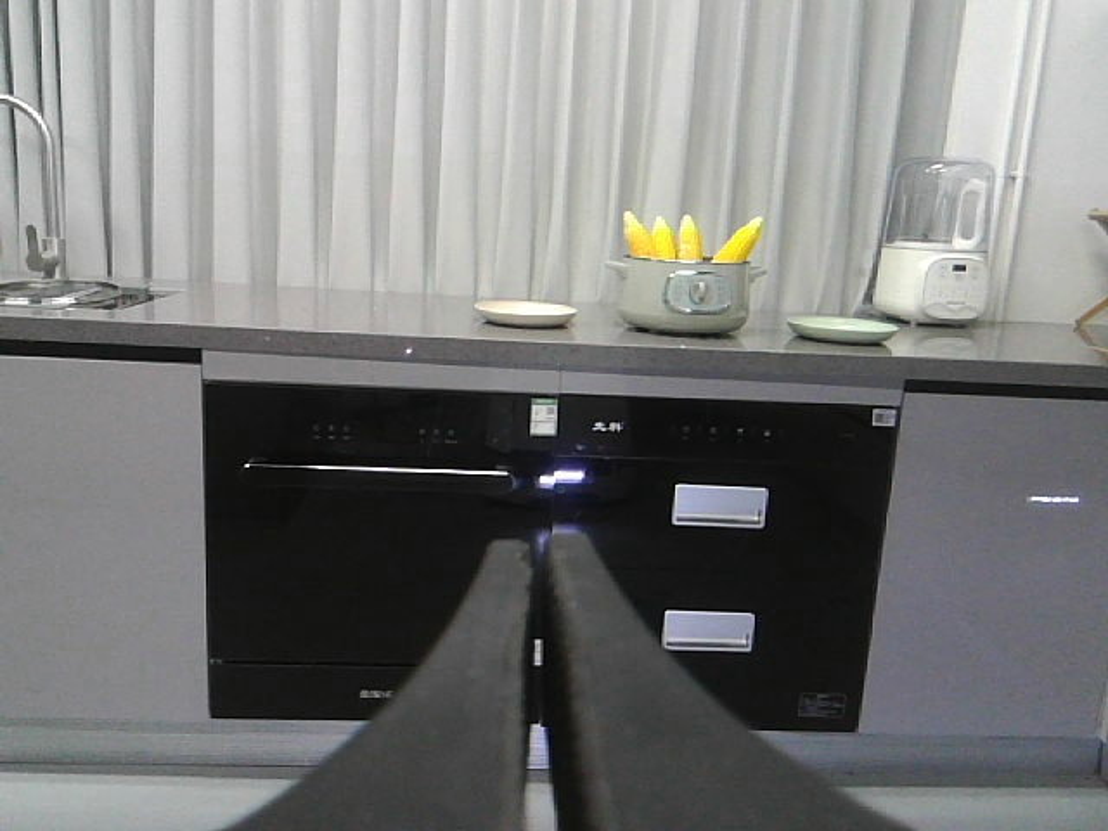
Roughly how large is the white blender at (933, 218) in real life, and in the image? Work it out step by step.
Real size ≈ 35.7 cm
Opposite edges: (929, 322), (936, 160)
Size in the image = √((936 − 929)² + (322 − 160)²) = 162 px
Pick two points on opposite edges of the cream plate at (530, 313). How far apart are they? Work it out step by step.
Real size ≈ 18.7 cm
Opposite edges: (478, 313), (575, 313)
Size in the image = 575 − 478 = 97 px
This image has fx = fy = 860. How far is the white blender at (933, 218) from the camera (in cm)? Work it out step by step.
Depth = focal length × real size / size in the image = 860 × 35.7 / 162 = 189.5 cm
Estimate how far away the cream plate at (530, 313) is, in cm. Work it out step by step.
Depth = focal length × real size / size in the image = 860 × 18.7 / 97 = 165.8 cm
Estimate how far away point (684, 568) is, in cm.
151.5
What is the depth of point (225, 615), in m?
1.477
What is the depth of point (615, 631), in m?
0.090
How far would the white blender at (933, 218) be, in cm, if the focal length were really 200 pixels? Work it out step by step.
Depth = focal length × real size / size in the image = 200 × 35.7 / 162 = 44.1 cm
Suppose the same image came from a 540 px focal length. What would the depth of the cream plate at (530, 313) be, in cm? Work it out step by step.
Depth = focal length × real size / size in the image = 540 × 18.7 / 97 = 104.1 cm
